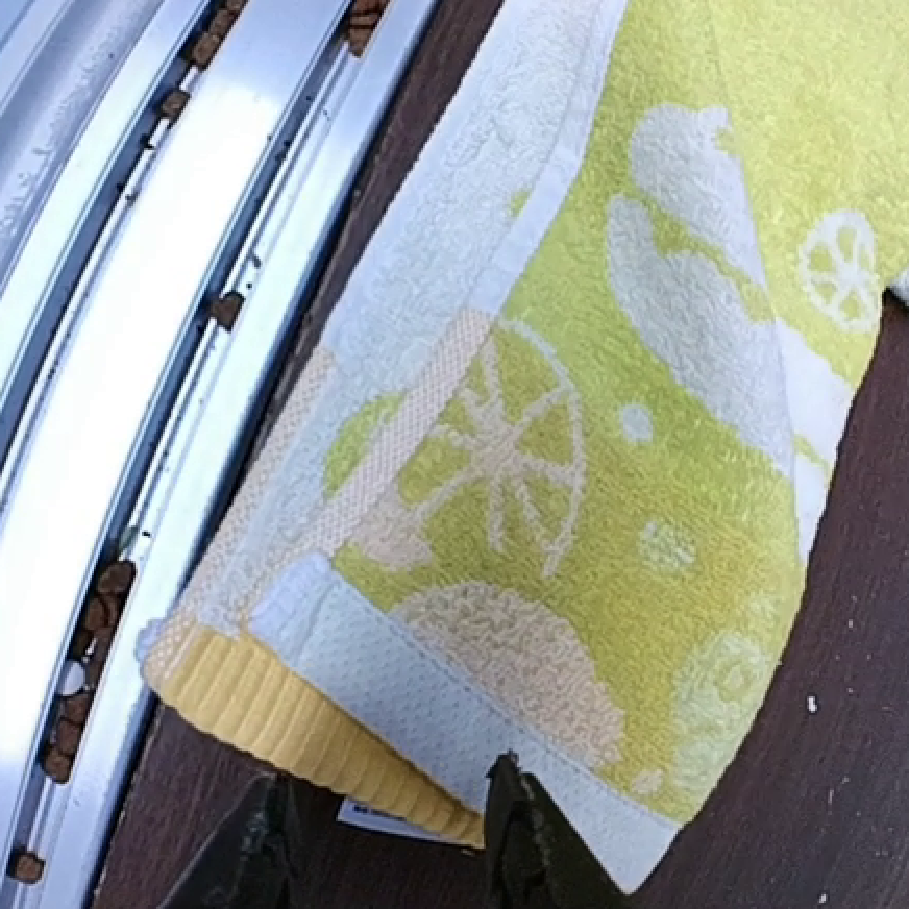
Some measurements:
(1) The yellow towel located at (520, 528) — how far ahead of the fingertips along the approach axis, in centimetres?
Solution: 5.2
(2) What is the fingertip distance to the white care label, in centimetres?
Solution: 5.0
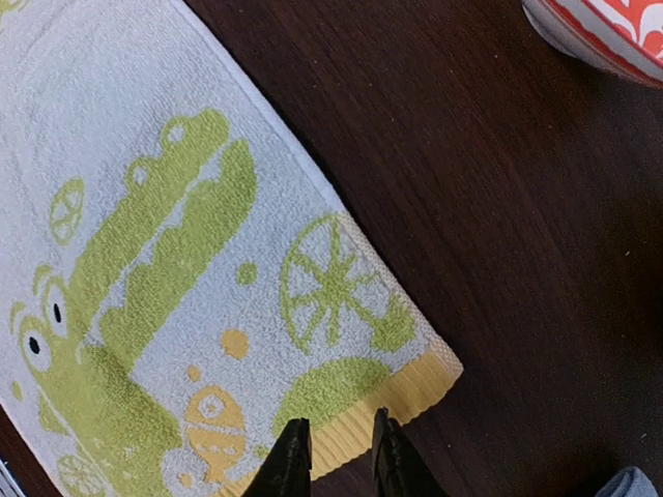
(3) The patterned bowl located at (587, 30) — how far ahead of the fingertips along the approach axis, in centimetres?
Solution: 2.7
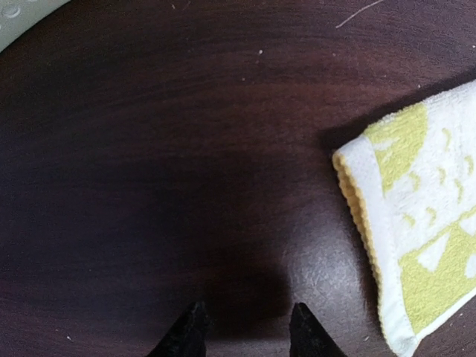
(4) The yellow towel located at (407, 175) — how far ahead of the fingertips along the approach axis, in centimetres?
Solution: 2.2
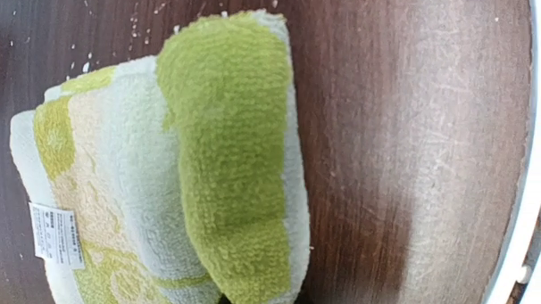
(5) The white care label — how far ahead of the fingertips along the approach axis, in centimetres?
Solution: 2.3
